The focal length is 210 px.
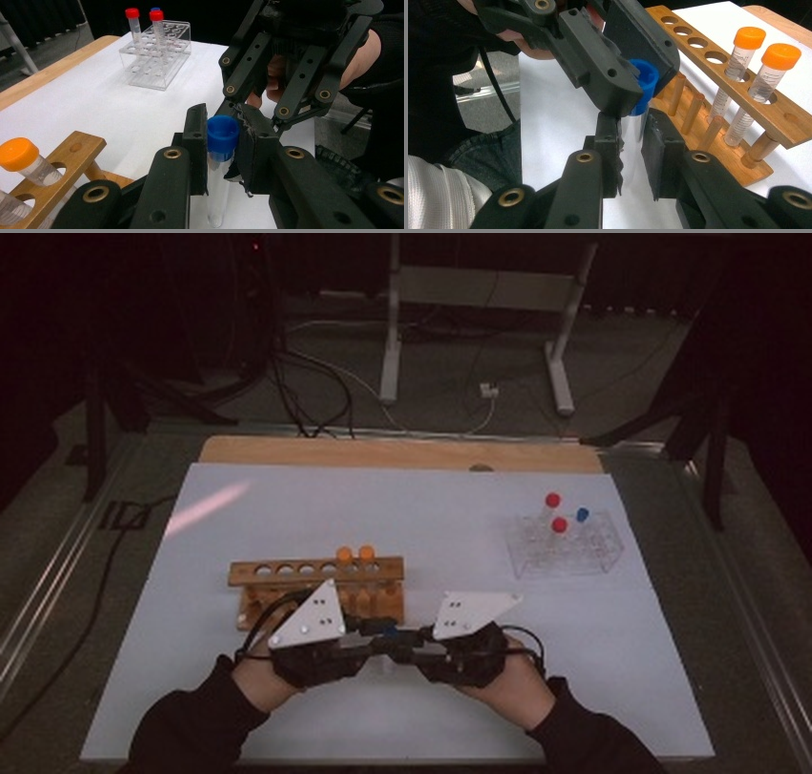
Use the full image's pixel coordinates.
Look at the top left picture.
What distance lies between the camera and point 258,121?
0.083 m

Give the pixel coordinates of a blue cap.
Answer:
[222,135]

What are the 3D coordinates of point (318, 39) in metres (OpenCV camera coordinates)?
(0.069, -0.044, 0.121)

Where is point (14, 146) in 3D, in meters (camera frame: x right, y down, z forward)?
(-0.125, 0.021, 0.137)

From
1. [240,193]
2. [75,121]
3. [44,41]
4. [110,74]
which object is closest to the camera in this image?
[240,193]

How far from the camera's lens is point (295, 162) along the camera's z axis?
2.58 inches

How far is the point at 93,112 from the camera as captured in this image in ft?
1.148

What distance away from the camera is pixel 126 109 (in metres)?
0.354

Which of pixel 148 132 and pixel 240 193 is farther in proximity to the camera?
pixel 148 132

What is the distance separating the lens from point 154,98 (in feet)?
1.232

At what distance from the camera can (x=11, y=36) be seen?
1.362 meters

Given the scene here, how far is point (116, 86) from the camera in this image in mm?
405

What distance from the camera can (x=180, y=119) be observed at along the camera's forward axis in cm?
33.4

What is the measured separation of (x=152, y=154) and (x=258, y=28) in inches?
8.31

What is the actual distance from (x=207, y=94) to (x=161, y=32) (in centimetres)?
13.4

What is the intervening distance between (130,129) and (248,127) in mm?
272

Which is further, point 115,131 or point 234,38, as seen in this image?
point 115,131

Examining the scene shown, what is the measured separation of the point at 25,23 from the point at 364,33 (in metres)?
2.524
